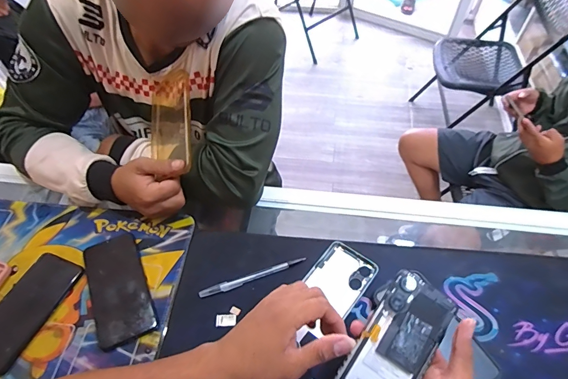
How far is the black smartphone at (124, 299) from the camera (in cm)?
51.7
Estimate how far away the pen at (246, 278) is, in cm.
52.7
